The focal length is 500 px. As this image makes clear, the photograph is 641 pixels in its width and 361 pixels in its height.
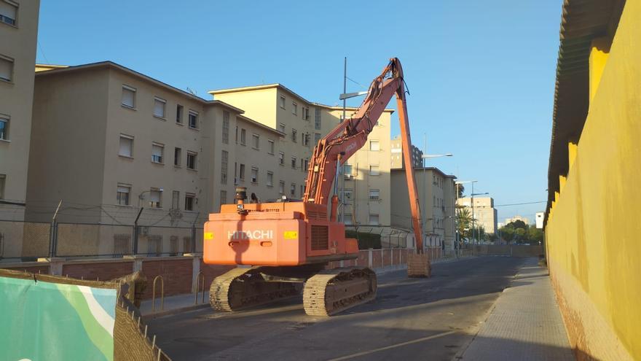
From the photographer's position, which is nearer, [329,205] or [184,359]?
[184,359]

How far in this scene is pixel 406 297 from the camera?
16344 mm

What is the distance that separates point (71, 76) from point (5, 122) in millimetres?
6429

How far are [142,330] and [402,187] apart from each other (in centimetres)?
6429

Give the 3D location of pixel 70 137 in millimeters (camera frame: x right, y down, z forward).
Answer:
(-12903, -2216, 25641)

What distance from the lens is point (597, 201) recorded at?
16.2 feet

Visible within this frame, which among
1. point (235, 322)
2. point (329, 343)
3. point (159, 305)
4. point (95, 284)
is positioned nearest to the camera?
point (95, 284)

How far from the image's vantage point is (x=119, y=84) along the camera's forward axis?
84.4ft

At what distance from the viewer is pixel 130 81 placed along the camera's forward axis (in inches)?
1043

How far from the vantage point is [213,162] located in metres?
31.6

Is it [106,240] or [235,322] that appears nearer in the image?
[235,322]

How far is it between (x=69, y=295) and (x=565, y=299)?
30.6 feet

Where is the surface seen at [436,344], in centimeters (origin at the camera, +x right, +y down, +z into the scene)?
(208, 294, 891)

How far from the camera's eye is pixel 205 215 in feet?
103

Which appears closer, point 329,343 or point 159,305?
point 329,343

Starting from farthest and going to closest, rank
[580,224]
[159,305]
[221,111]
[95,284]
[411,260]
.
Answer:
[221,111]
[411,260]
[159,305]
[580,224]
[95,284]

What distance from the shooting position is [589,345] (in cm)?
580

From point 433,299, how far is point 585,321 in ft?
31.9

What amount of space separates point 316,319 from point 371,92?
9.37m

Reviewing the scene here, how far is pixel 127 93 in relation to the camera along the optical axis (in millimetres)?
26469

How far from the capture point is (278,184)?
40844 mm

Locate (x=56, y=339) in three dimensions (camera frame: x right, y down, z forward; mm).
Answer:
(-2218, 1334, 4176)

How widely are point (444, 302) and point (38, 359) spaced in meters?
12.5
